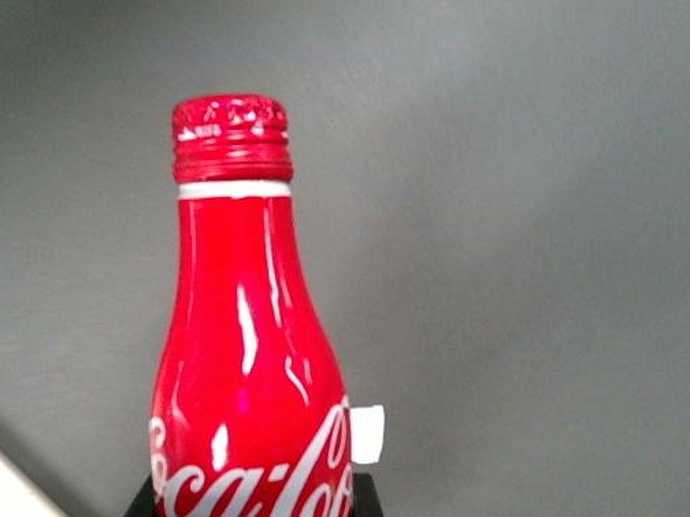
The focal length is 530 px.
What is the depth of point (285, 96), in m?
0.255
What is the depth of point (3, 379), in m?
0.262
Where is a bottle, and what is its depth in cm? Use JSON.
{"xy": [251, 473], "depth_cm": 10.5}
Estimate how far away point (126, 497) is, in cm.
27.0
